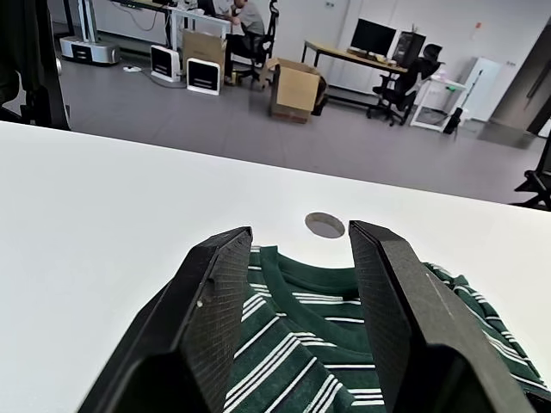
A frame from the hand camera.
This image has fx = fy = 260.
depth check: point column 208, row 360 vs the small round grey grommet @ column 325, row 226, which is farther
From the camera's viewpoint, the farther of point column 208, row 360 and the small round grey grommet @ column 325, row 226 is the small round grey grommet @ column 325, row 226.

How long would a straight line from the small round grey grommet @ column 325, row 226 to point column 11, row 313 be?
The direct distance between the small round grey grommet @ column 325, row 226 and point column 11, row 313 works out to 12.1 inches.

Roughly how much farther back than point column 378, row 364 is point column 278, row 238?
Behind point column 378, row 364, at a greater camera distance, sits point column 278, row 238, by 9.4 inches.

Depth to point column 11, row 313, please.
Point column 11, row 313 is at a depth of 7.2 inches.

